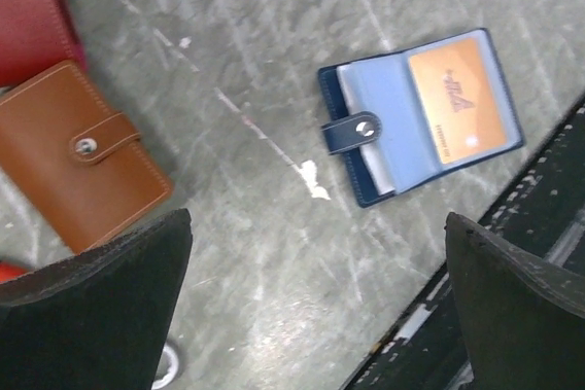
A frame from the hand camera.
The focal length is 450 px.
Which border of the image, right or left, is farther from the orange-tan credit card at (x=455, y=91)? left
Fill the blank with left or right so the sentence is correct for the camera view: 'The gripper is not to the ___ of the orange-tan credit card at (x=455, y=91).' right
